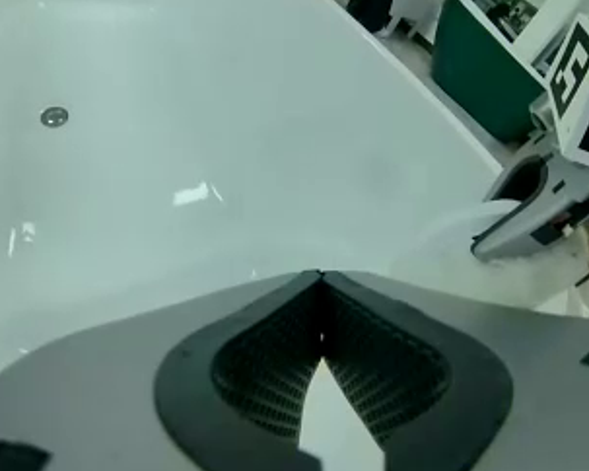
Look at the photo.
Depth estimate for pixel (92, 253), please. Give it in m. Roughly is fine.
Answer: 0.49 metres
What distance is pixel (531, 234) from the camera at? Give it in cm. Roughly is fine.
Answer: 18 centimetres
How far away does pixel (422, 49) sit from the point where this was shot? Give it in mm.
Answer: 2188 millimetres
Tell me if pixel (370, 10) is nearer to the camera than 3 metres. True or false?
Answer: true
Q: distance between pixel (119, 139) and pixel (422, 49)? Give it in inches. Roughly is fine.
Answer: 107 inches
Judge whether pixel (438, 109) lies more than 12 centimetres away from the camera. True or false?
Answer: true
